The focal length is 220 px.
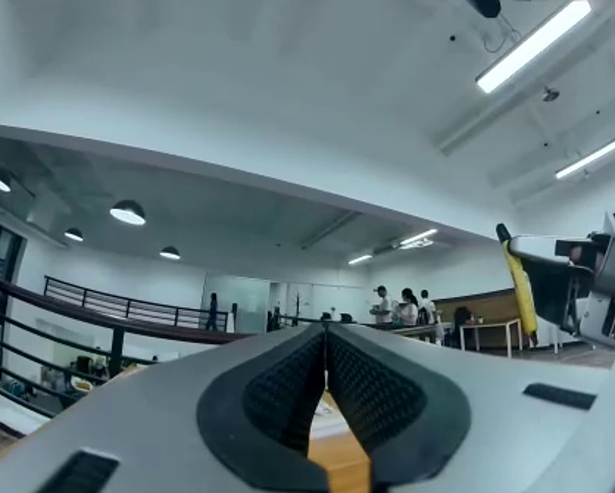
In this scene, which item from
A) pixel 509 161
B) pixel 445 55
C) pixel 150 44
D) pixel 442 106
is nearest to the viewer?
pixel 150 44

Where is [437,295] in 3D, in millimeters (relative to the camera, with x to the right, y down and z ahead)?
(3570, 1424, 5572)

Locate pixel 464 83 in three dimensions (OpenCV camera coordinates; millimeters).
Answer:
(1989, -2050, 1978)

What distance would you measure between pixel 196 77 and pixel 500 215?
495.8 cm

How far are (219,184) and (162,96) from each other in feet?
9.72

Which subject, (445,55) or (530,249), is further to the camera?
(445,55)

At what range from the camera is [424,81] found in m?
2.09

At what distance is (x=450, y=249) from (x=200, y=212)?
6830 millimetres

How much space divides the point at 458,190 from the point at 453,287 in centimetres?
354.3

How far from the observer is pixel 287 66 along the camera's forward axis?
2.09 m

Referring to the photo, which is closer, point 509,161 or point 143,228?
point 509,161

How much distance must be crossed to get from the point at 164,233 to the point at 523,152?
8.97 m

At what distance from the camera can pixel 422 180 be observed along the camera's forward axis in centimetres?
245.5

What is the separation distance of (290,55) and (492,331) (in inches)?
258.70

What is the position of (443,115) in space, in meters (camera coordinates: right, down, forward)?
(1.949, -1.855, 2.514)

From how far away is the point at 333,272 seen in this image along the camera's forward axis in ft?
23.53

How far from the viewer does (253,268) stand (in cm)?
676.4

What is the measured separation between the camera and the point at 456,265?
5236mm

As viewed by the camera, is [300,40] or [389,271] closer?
[300,40]

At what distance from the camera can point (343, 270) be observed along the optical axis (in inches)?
282.33

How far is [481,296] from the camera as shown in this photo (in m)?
4.47

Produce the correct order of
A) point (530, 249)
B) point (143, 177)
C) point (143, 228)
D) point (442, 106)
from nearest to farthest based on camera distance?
point (530, 249), point (442, 106), point (143, 177), point (143, 228)

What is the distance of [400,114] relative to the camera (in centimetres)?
258.7
